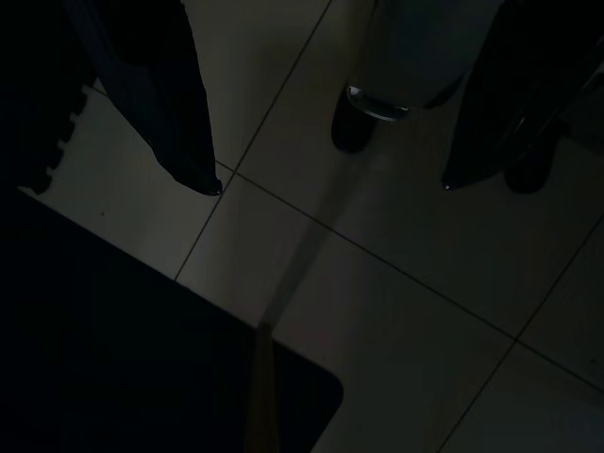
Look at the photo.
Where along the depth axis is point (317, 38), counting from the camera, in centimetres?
62.6 cm
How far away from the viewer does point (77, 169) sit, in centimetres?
67.7 cm
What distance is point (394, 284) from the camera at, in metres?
0.673 m
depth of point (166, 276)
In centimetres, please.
69.4 cm
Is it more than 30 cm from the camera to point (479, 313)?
Yes
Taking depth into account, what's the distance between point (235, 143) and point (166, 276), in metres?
0.274 m
